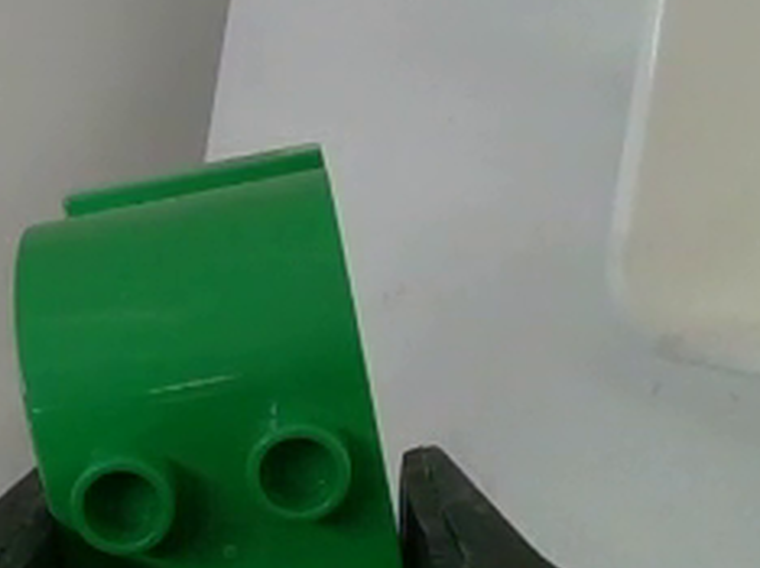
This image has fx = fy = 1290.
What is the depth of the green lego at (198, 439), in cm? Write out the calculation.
True size ~ 3.1 cm
Edges: (41, 470), (372, 405)
Size in the image = sqrt((372 - 41)**2 + (470 - 405)**2) = 337 px
Distance from the camera = focal length * true size / size in the image = 1290 * 3.1 / 337 = 11.9 cm
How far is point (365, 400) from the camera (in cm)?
12.1
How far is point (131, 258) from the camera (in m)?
0.125
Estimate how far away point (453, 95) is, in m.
0.462
